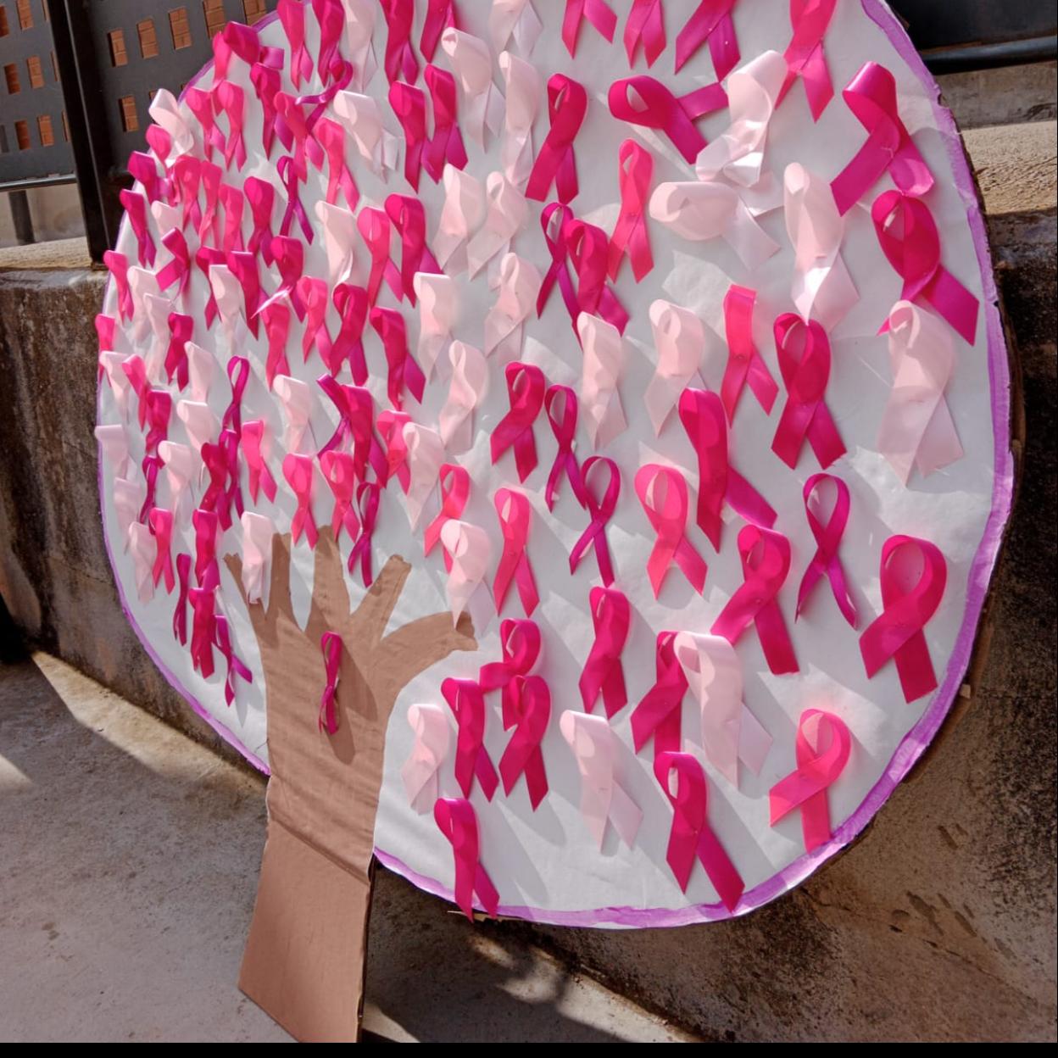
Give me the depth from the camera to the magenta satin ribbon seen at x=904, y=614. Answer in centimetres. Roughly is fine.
~108 cm
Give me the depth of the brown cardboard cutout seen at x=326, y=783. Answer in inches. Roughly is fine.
~57 in
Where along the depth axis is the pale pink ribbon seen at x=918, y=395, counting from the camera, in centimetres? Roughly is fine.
~106 cm
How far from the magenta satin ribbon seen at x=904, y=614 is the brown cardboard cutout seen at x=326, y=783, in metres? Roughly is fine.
~0.59 m
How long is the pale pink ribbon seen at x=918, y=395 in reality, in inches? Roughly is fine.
~4 in
